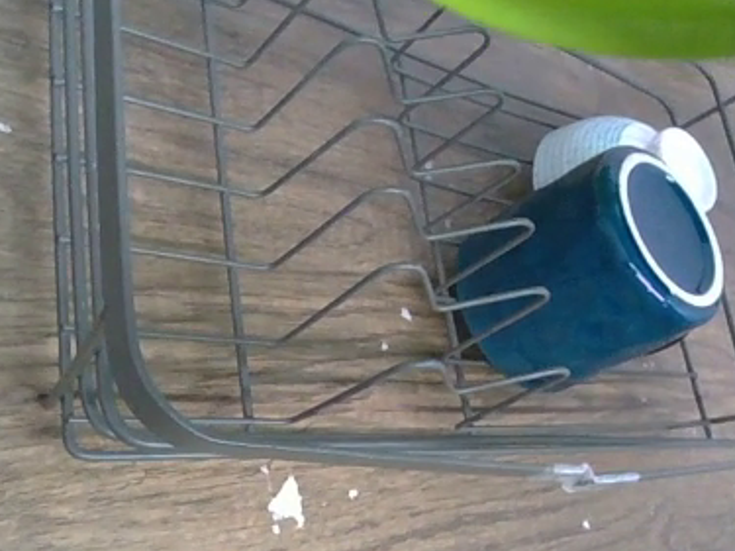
What's the grasp width for the small dark blue mug at x=624, y=250?
A. 19 centimetres
B. 11 centimetres
Answer:
B
How far is the rack at x=283, y=136 from me, looking through this camera?
A. 10 centimetres
B. 34 centimetres
C. 19 centimetres
Answer:
B
If you measured straight from the rack at x=283, y=136 to the small dark blue mug at x=624, y=250 with a ruler, what would you get?
A. 7 centimetres
B. 16 centimetres
Answer:
B
